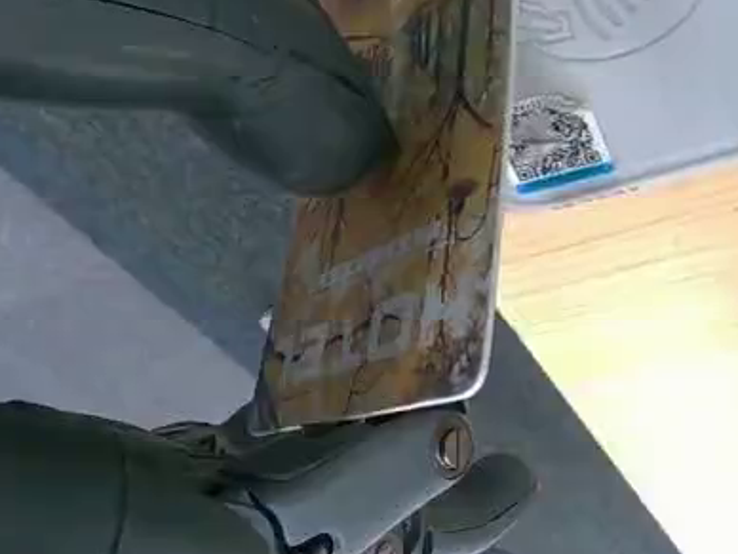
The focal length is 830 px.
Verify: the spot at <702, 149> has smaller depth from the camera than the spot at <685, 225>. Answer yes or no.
yes

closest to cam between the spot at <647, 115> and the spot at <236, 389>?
the spot at <647, 115>

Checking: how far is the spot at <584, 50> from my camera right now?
158mm

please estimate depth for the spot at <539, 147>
177mm

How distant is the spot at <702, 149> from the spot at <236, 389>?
1709mm

